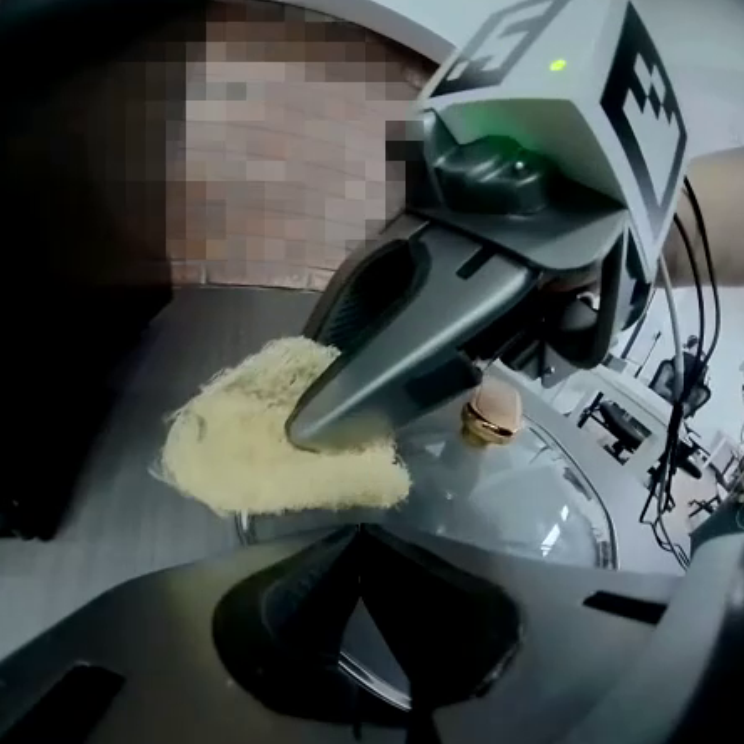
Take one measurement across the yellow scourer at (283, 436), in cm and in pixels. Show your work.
Physical size ~ 7.4 cm
Endpoints: (278, 340), (287, 510)
Size in the image = sqrt((287 - 278)**2 + (510 - 340)**2) = 170 px
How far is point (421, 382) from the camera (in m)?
0.093
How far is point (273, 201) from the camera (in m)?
0.462
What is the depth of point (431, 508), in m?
0.157
